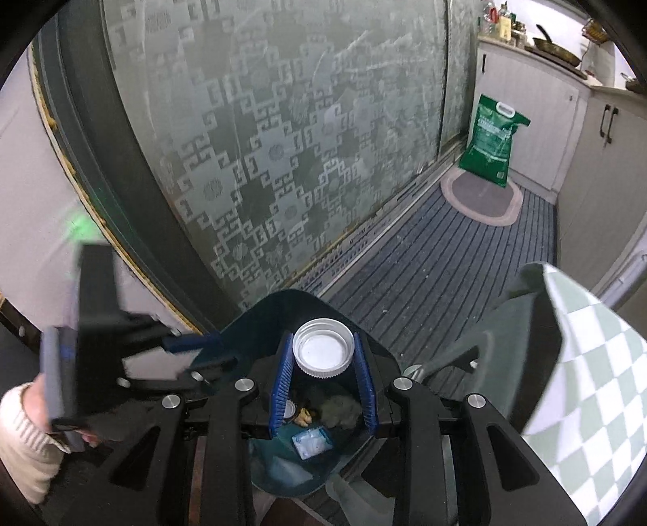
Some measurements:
Input: Would point column 270, row 198 be more than 30 in from the camera in this shot? Return JSON.
Output: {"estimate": false}
Input: Which is farther from the spot the photo was taken from, point column 268, row 219 or point column 364, row 153? Return JSON.
Output: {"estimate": "point column 364, row 153"}
Input: What's the depth to point column 318, row 194 (inches)? Return JSON.
Output: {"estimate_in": 17.5}
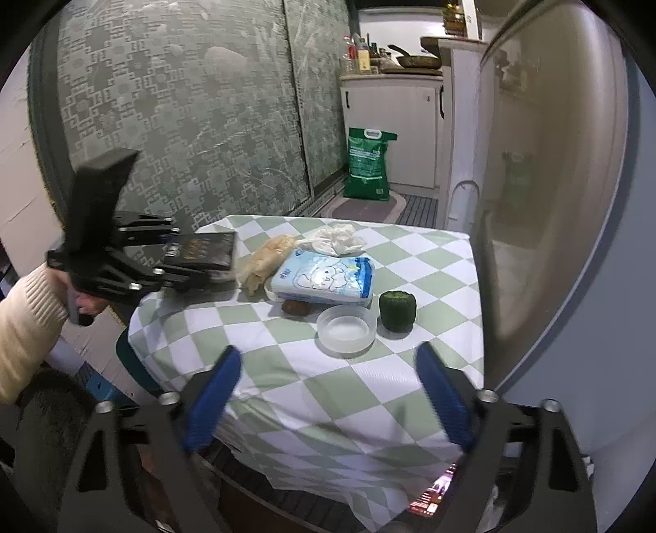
Input: Would point column 430, row 244 be more than 4.1 in from the camera in this shot? Return JSON.
Output: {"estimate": true}
Input: Which is farther from the spot the photo was taken from, point column 378, row 383 or point column 348, row 226? Return JSON.
Output: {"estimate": "point column 348, row 226"}
Input: What's the depth to point column 290, row 287 (inches)? Return JSON.
Output: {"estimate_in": 7.2}
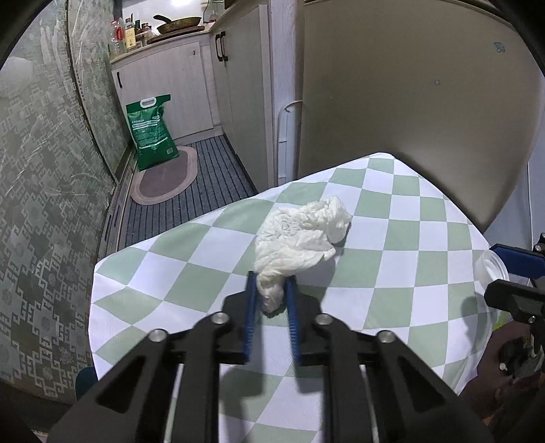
Input: Would point column 122, row 281 be more than 3.4 in from the camera in this shot? Return JSON.
Output: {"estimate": true}
Input: Which is farther from the spot the photo was taken from, point column 346, row 276 or point column 421, row 201? Return JSON.
Output: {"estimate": "point column 421, row 201"}
Input: What's the depth to point column 214, row 354 (inches)? Return JSON.
Output: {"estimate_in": 2.4}
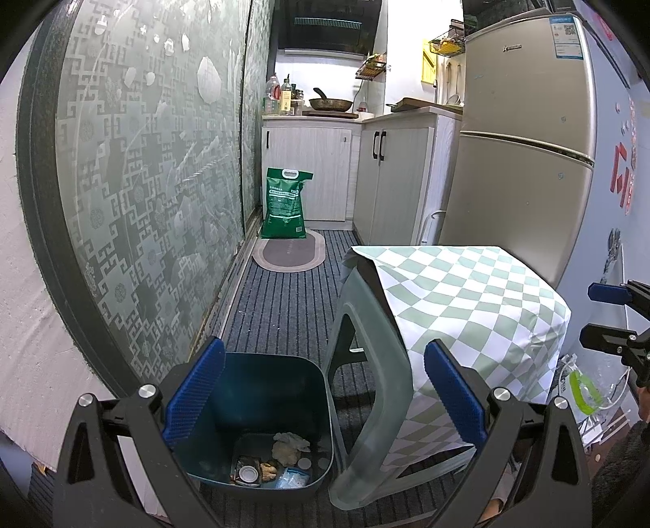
Input: Would point column 408, row 218 be more than 39 in from the camera in this shot? Return JSON.
Output: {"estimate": false}
Input: Which is farther from the spot the photo was taken from, point column 440, row 74 or point column 400, row 270? Return JSON.
Output: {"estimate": "point column 440, row 74"}
Input: What's the depth to point column 358, row 88 (inches)? Return JSON.
Output: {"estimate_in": 60.8}
